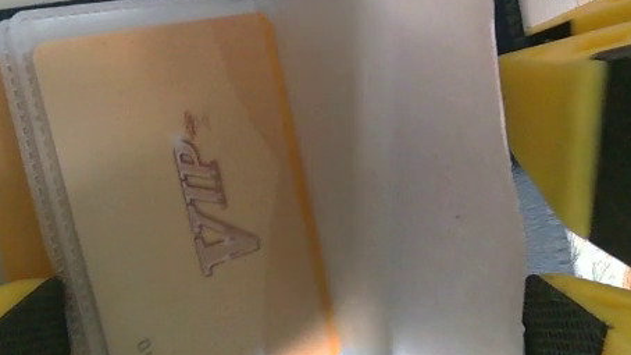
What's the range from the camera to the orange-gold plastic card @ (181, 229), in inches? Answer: The photo places the orange-gold plastic card @ (181, 229) at a depth of 4.0 in.
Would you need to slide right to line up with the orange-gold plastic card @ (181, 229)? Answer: No
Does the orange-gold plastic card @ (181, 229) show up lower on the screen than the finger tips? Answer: No.
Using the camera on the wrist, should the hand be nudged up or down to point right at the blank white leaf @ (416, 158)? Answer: Per the wrist feed, pointing the jaws at the blank white leaf @ (416, 158) needs a move up.
